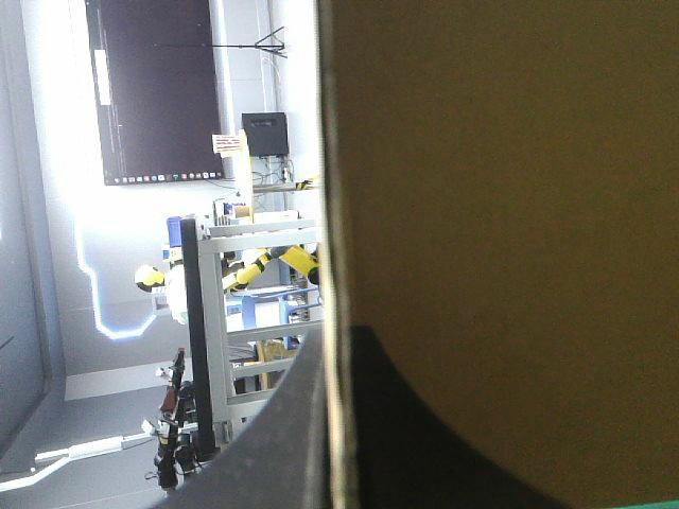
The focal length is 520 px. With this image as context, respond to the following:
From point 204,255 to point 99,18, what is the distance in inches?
203.41

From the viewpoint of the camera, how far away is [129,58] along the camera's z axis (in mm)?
5893

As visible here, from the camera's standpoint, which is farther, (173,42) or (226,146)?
(173,42)

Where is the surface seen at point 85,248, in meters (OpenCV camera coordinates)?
(-2.923, 0.236, 6.180)

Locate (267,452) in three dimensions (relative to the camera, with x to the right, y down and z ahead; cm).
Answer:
(-0.9, 3.0, 7.1)

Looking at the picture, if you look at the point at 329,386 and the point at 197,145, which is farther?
the point at 197,145

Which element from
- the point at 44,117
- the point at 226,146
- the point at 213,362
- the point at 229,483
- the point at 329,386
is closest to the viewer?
the point at 229,483

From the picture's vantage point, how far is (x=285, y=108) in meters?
6.177

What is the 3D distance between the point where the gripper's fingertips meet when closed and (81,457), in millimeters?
2522

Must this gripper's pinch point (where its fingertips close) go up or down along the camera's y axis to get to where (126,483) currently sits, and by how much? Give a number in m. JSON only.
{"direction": "down", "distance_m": 1.959}

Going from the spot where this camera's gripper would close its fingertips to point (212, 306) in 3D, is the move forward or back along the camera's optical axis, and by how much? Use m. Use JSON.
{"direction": "forward", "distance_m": 1.622}

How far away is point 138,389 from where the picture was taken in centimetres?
642.6

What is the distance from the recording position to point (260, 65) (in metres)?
6.243

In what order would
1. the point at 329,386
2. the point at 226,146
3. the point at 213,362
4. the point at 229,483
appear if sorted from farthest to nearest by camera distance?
the point at 226,146 → the point at 213,362 → the point at 329,386 → the point at 229,483

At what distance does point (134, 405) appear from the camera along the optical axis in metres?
6.017

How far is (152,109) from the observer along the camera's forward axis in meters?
6.026

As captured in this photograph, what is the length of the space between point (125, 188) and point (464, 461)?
6.584 metres

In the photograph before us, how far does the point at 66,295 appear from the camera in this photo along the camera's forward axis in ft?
20.449

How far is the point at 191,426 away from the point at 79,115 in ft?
16.296

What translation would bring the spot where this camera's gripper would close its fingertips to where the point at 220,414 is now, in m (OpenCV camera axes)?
(-0.390, 0.594, 1.655)

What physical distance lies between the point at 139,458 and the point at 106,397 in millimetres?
2117

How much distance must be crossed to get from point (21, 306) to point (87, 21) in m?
3.184

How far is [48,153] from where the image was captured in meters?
5.916

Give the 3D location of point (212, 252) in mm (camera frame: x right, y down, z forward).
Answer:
(-406, 81, 1734)

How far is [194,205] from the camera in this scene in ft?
20.846

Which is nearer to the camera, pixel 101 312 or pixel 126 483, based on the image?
pixel 126 483
